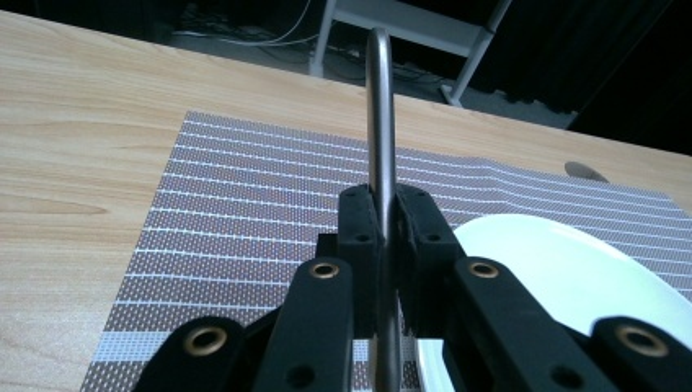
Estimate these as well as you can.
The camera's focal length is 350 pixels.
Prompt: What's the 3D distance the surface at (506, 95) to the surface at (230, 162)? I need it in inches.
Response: roughly 92.2 inches

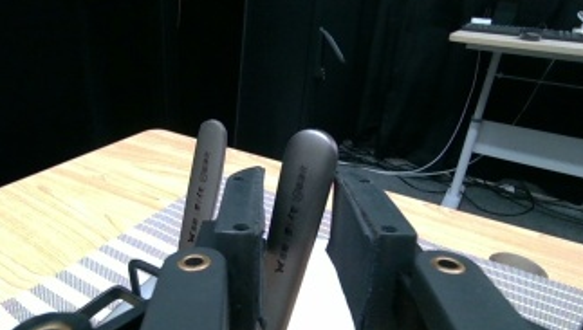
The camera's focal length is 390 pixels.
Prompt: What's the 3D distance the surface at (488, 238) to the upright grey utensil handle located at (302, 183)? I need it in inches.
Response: roughly 16.5 inches

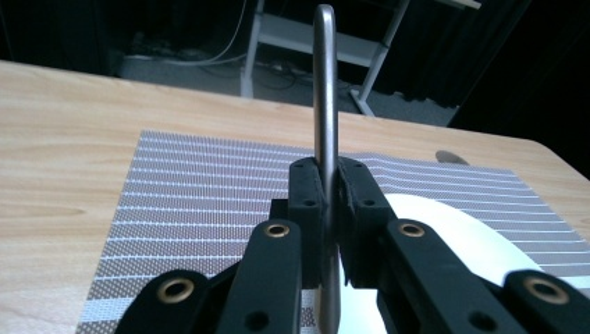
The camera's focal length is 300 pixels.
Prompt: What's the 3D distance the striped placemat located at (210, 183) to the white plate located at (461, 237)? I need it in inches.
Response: roughly 8.6 inches

